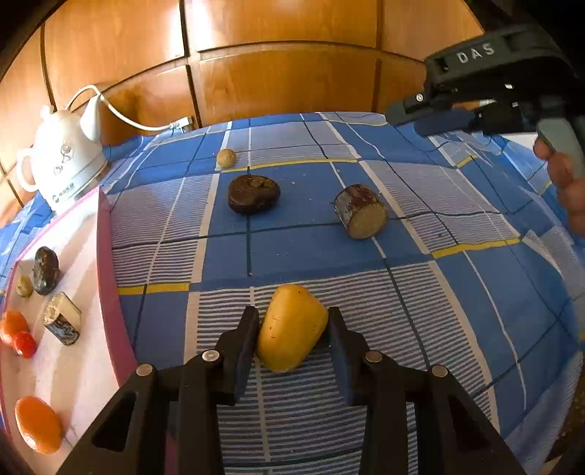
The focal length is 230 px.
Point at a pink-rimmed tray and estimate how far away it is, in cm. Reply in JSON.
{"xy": [106, 263], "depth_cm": 13.0}
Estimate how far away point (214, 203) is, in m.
0.198
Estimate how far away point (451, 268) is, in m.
0.143
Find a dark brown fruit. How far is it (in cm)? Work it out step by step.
Pixel: (253, 194)
Endpoints: (227, 194), (280, 194)
Size in pixels = 280 - 227 = 53 px
Actual size ≈ 4.4 cm
Depth = focal length · actual size / size in pixels = 230 · 4.4 / 53 = 19.1 cm
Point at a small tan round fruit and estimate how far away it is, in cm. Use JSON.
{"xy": [226, 158], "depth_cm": 23.4}
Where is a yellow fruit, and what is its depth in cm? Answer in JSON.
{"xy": [291, 327], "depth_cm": 9.8}
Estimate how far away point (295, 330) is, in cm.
9.8
